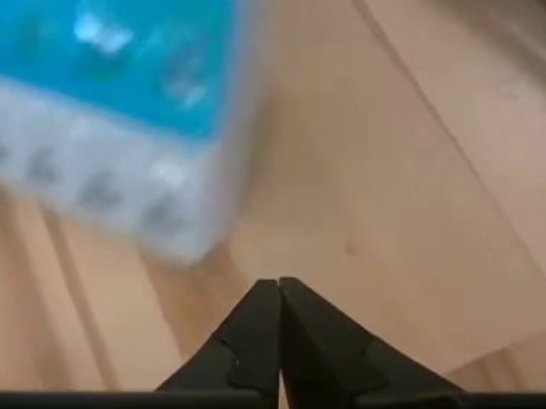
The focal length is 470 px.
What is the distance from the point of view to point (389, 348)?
0.236ft

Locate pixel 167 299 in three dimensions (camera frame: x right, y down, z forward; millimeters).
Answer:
(-46, 41, 199)

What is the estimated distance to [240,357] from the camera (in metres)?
0.067

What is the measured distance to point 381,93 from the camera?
177mm

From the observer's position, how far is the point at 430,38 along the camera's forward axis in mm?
173

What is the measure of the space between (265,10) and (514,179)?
0.114 m

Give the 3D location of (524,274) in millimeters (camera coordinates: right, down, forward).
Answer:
(80, 23, 157)

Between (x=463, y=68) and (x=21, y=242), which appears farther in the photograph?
(x=21, y=242)

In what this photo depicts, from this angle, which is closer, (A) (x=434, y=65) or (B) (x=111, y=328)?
(A) (x=434, y=65)

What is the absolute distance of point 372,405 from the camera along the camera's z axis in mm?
54

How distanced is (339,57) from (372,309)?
0.313ft

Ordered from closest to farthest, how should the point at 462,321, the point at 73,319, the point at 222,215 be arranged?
1. the point at 462,321
2. the point at 222,215
3. the point at 73,319

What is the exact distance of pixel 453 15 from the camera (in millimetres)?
171

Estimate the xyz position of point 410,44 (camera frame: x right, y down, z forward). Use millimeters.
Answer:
(49, -58, 175)

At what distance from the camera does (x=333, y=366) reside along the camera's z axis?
0.066 m

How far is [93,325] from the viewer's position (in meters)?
0.211

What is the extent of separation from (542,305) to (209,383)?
0.436 feet

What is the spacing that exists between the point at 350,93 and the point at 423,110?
0.027 m

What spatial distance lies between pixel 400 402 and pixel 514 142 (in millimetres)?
138

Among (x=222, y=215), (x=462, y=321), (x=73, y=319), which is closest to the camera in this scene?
(x=462, y=321)

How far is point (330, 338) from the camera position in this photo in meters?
0.074

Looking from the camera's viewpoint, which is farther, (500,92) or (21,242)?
(21,242)

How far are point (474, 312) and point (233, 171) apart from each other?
10.2cm
